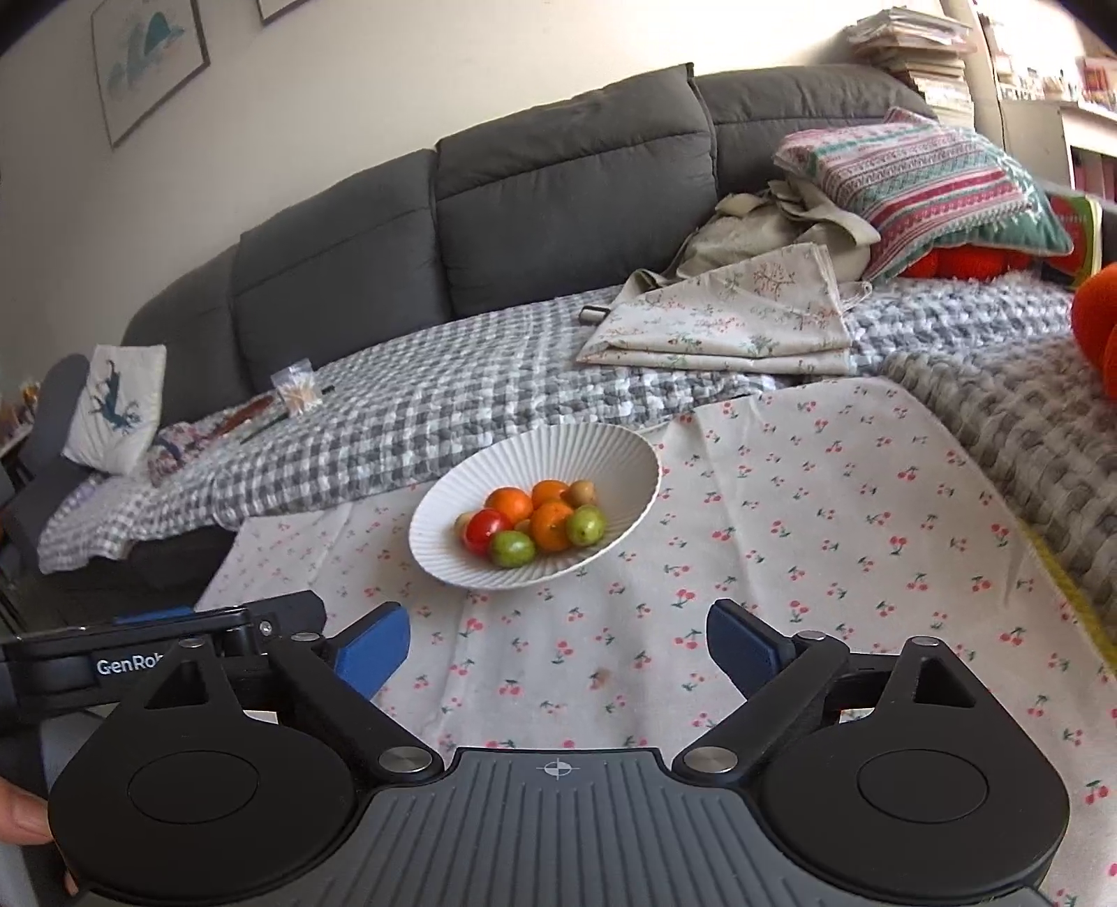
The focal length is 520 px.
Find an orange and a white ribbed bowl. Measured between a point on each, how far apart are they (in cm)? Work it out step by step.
Orange: pixel (549, 521), depth ≈ 38.0 cm
White ribbed bowl: pixel (614, 458), depth ≈ 45.4 cm
Gap in the image plane ≈ 7.5 cm
Depth gap = 45.4 - 38.0 = 7.4 cm
Total distance = √(gap in the image plane² + depth gap²) = √(7.5² + 7.4²) = 10.5 cm
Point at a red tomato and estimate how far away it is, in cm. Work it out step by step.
Position in the image: (486, 521)
Edge pixels: (467, 549), (501, 512)
Size in pixels = √((501 - 467)² + (549 - 512)²) = 50 px
Real size ≈ 3.8 cm
Depth = focal length × real size / size in pixels = 520 × 3.8 / 50 = 39.5 cm
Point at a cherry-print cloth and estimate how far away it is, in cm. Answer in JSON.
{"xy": [828, 505], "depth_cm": 35.5}
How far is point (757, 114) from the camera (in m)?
0.797
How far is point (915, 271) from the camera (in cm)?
55.0
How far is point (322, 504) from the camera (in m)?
0.597
